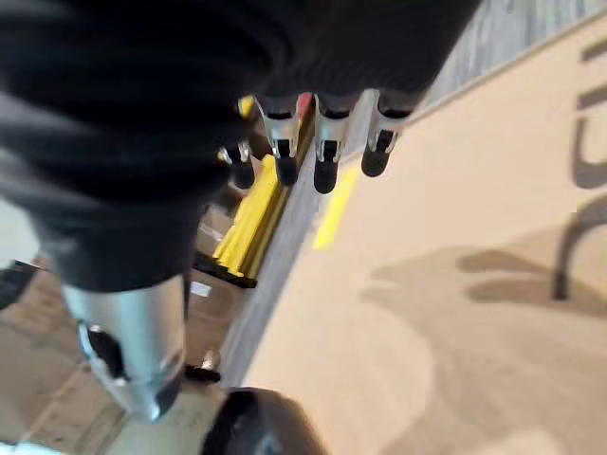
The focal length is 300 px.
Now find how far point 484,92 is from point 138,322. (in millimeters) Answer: Approx. 290 millimeters.
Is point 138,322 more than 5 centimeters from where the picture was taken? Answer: Yes.
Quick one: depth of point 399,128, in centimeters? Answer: Approx. 12.3 centimeters.
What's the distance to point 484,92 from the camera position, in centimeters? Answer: Approx. 23.9 centimeters.
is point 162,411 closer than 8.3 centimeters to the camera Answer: No.
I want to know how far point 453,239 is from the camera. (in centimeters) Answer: Approx. 19.9 centimeters.
